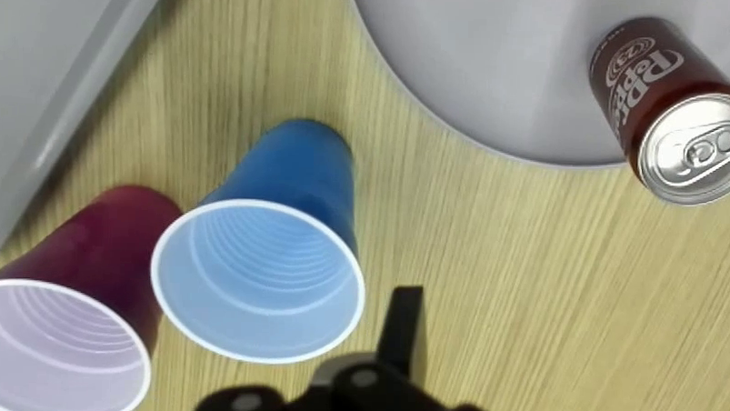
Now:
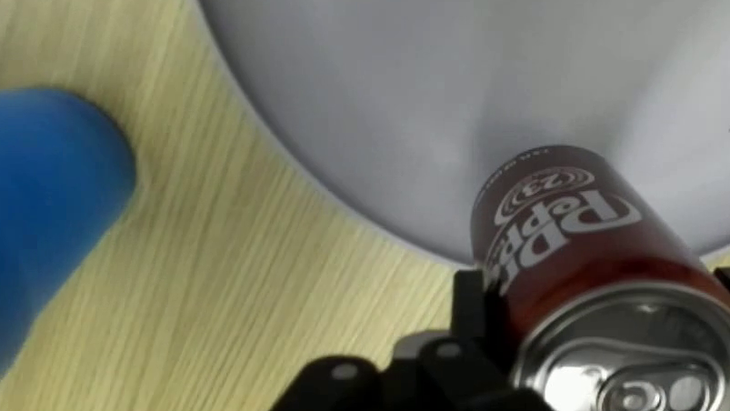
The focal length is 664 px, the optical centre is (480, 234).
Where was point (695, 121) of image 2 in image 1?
[706, 31]
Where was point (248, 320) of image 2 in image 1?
[438, 232]
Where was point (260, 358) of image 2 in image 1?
[450, 255]
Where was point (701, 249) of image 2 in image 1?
hidden
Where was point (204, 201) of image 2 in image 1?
[396, 165]
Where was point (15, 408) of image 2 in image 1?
hidden
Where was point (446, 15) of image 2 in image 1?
[525, 9]
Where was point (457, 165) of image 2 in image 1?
[552, 102]
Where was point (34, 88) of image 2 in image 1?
[287, 123]
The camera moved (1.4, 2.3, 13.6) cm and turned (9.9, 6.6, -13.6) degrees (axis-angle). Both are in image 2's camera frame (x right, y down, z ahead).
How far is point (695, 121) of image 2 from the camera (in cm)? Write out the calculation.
In image 1: (706, 31)
Lens distortion: small
Without the rotation = (706, 31) rotated by (-9.9, -6.6, 13.6) degrees = (644, 201)
Shift in y = 201 - 121 = 80 px
Pixels from centre = 201 - 234 = -33 px
Depth = (focal length × move down - pixels from centre × move ahead) / shift = (664 × 2.3 - (-33) × 13.6) / 80 = (1527.2 - (-448.8)) / 80 = 1976 / 80 = 24.7 cm
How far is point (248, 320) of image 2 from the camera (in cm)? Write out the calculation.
In image 1: (438, 232)
Lens distortion: small
Without the rotation = (438, 232) rotated by (-9.9, -6.6, 13.6) degrees = (348, 328)
Shift in x = 348 - 248 = 100 px
Pixels from centre = 348 - 480 = -132 px
Depth = (focal length × move right - pixels from centre × move ahead) / shift = (664 × 1.4 - (-132) × 13.6) / 100 = (929.6 - (-1795.2)) / 100 = 2724.8 / 100 = 27.2 cm
